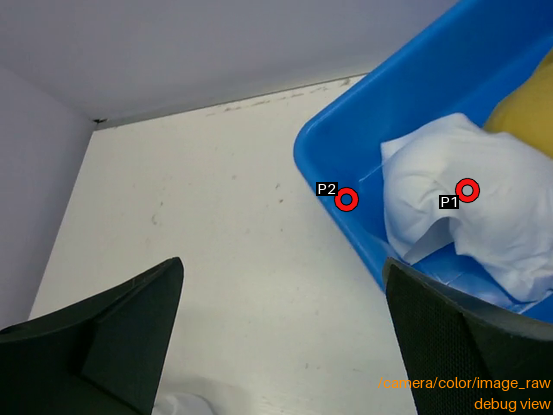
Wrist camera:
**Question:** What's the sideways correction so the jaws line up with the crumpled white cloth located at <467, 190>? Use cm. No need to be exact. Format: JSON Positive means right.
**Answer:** {"right_cm": 17}

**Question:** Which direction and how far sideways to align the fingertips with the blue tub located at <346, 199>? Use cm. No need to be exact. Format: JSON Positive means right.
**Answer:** {"right_cm": 7}

